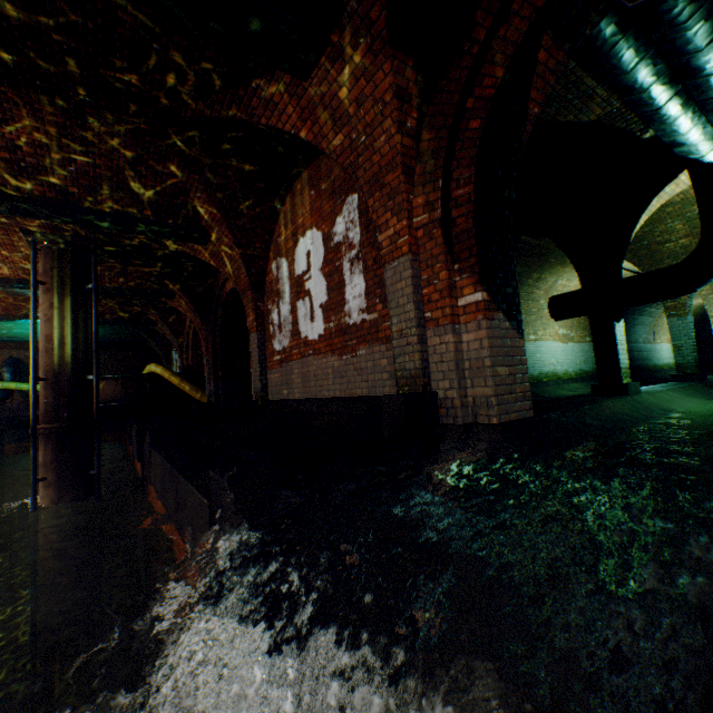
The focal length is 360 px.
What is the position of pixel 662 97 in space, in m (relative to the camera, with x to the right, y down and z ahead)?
(3.74, -3.16, 4.36)

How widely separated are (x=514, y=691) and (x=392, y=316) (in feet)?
10.9

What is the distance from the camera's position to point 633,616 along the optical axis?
1547 millimetres

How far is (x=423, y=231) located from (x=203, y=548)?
3.74 m

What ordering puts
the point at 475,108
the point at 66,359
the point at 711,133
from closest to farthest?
1. the point at 475,108
2. the point at 711,133
3. the point at 66,359

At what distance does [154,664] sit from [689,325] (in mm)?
15079

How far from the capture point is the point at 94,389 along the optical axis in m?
8.53

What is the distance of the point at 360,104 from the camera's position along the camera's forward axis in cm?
387

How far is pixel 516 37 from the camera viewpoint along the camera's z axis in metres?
3.13

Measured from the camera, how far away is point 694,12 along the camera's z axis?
296cm

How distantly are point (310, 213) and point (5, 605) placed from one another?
15962 mm

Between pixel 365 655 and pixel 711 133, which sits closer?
pixel 365 655

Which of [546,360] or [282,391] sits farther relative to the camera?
[546,360]

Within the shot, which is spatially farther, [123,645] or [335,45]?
[123,645]

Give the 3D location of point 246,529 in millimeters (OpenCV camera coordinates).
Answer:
(-637, 1005, 2068)

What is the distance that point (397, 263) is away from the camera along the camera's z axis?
4105 millimetres

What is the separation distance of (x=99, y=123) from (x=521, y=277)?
40.5ft

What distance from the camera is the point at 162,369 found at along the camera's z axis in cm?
1412

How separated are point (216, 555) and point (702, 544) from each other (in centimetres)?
301

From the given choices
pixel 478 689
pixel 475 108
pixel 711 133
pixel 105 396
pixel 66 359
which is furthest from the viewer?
pixel 105 396

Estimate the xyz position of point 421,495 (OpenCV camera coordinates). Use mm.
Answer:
(483, 1027, 2641)

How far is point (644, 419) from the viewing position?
5383mm

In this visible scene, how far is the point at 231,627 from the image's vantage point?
2254 mm
